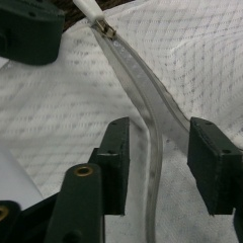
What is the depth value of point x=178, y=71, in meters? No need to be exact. 0.15m
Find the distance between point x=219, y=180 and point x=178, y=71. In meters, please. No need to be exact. 0.10m
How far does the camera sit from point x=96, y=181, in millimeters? 63mm
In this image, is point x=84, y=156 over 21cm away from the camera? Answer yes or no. no
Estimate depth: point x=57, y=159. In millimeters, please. 133mm
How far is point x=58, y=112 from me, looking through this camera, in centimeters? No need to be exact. 14cm
